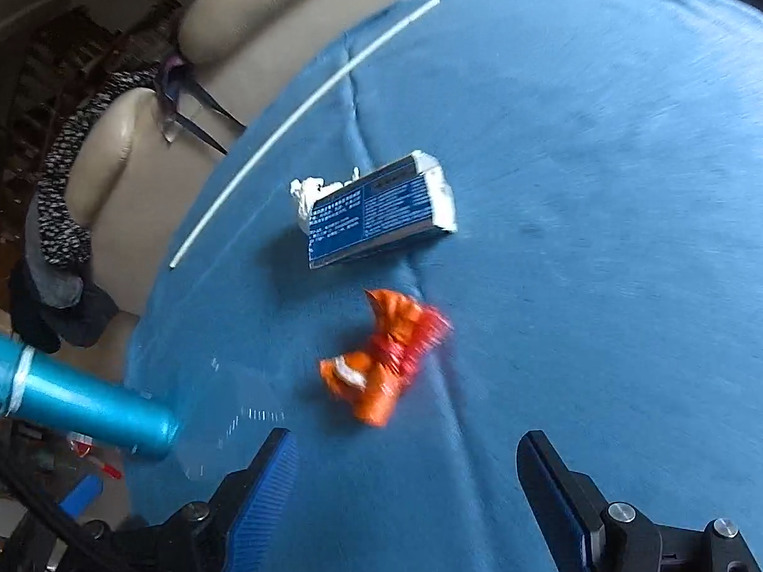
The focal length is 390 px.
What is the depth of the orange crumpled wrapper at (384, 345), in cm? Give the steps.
True span ≈ 6.7 cm
Edge pixels: (346, 401), (415, 300)
Span in the image = √((415 − 346)² + (401 − 300)²) = 122 px
Depth = focal length × true span / span in the image = 390 × 6.7 / 122 = 21.4 cm
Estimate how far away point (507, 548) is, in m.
0.150
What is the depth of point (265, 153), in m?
0.457
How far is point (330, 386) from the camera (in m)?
0.212
